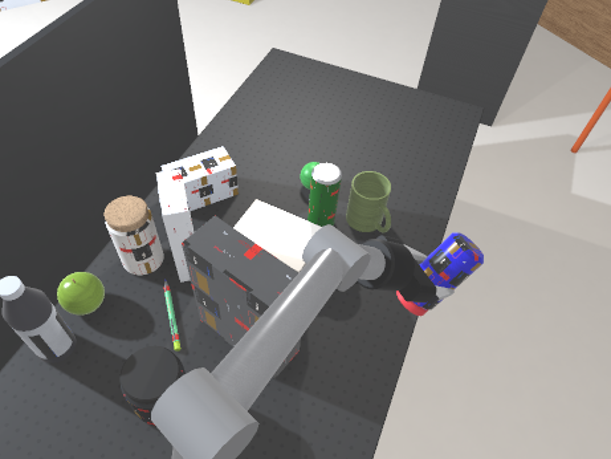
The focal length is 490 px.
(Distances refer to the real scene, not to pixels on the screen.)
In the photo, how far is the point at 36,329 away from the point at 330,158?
0.66m

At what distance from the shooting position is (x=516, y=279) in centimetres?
169.2

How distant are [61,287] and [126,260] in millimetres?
107

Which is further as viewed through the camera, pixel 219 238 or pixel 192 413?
pixel 219 238

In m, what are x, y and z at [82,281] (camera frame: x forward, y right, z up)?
(0.778, -0.353, -0.083)

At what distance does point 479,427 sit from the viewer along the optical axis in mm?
1363

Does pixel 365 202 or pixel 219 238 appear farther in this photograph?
pixel 365 202

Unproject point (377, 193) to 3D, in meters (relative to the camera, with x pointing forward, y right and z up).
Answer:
(0.959, 0.138, 0.070)

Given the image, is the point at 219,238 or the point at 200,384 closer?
the point at 200,384

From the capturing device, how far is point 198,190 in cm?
93.4

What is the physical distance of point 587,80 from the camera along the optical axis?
2471mm

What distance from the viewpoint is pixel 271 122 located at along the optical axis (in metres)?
1.14

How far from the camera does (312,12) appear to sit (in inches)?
107.69

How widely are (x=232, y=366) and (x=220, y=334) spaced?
42.7cm

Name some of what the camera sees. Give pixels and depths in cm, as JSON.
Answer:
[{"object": "bottle", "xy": [36, 320], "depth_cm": 66.8}, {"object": "can", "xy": [324, 194], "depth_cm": 86.7}, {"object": "box", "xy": [207, 177], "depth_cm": 92.1}]

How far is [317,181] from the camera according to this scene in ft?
2.79

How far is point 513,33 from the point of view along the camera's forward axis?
1.89m

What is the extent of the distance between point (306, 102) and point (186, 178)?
418mm
